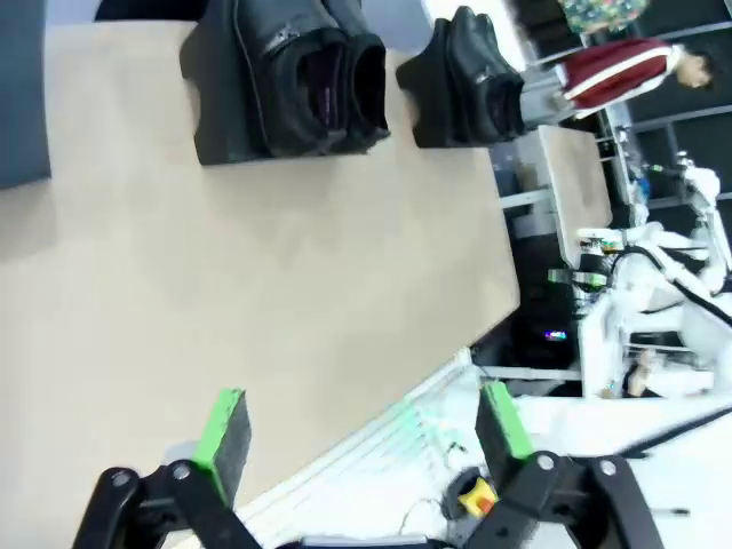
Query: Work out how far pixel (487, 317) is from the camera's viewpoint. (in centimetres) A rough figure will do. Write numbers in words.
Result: Eighty-five centimetres.
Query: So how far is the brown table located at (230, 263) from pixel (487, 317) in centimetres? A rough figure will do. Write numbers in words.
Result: Fifty-eight centimetres.
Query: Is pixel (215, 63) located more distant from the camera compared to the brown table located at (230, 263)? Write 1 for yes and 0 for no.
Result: 0
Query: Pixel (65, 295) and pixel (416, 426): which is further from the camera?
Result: Pixel (416, 426).
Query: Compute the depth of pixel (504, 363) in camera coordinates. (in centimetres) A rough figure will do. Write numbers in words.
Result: Two hundred twenty centimetres.
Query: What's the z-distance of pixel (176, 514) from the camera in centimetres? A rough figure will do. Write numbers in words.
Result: Nine centimetres.
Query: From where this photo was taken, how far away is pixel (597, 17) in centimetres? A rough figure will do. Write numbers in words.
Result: One hundred ninety-two centimetres.
